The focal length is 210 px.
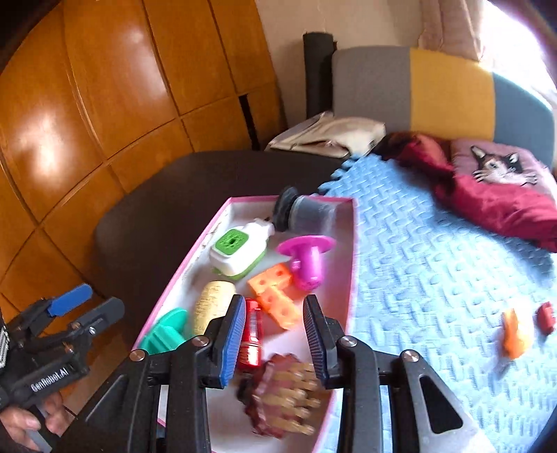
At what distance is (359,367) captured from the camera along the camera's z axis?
0.207 feet

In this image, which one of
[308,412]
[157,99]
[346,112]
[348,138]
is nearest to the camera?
[308,412]

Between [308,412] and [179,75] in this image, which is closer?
[308,412]

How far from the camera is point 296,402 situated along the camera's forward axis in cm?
10.5

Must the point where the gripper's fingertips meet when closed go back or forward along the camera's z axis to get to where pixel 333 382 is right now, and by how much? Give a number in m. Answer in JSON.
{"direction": "back", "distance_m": 0.063}

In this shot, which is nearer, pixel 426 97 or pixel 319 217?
pixel 319 217

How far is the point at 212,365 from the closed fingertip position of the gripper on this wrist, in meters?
0.069

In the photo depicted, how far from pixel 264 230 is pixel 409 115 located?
85.0 cm

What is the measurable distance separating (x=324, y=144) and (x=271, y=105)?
920 millimetres

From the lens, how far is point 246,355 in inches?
6.08

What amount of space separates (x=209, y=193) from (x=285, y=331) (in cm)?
37.1

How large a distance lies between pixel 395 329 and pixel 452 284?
9.1 centimetres

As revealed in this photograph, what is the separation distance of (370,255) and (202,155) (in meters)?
0.718

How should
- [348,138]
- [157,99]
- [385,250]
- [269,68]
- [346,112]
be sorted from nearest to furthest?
[385,250] < [348,138] < [157,99] < [346,112] < [269,68]

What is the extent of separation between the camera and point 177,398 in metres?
0.046

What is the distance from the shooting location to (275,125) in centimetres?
126.7

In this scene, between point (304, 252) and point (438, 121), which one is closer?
point (304, 252)

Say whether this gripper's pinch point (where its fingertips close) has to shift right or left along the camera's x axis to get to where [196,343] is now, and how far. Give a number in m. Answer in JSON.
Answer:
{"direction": "left", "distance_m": 0.031}

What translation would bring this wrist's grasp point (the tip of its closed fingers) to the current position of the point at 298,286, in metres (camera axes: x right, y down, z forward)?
(0.022, 0.007, 0.076)

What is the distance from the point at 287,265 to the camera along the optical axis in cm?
21.6

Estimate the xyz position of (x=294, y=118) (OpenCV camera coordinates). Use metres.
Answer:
(0.141, -0.861, 1.305)

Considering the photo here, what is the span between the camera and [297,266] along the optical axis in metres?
0.201

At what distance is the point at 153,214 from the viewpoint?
0.469 m

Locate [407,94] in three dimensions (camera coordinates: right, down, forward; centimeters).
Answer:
(54.1, -59.8, 58.1)

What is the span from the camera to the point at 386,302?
0.184m

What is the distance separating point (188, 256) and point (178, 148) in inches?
32.39

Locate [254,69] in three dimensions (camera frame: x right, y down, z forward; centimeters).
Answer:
(-11.6, -103.8, 96.8)
